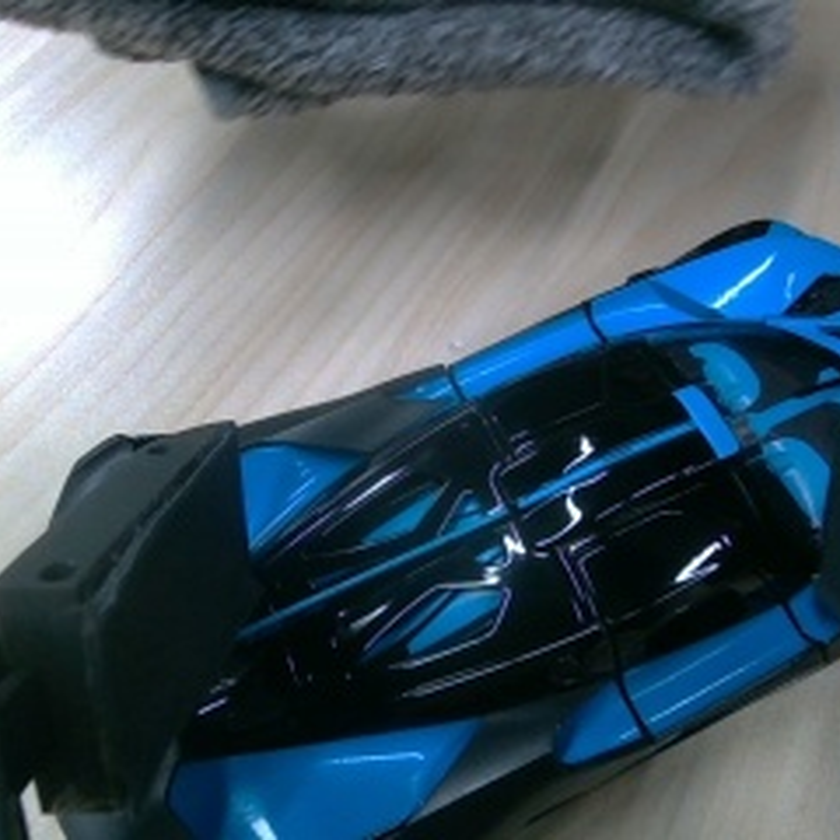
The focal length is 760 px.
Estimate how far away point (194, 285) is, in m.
0.17
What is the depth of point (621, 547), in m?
0.10
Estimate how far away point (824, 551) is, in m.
0.10
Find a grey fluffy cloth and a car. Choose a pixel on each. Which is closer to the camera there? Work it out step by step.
Grey fluffy cloth: at (285, 57), depth: about 13.3 cm
Car: at (533, 516), depth: about 10.5 cm
Compare the depths: 10.5 < 13.3
Answer: car
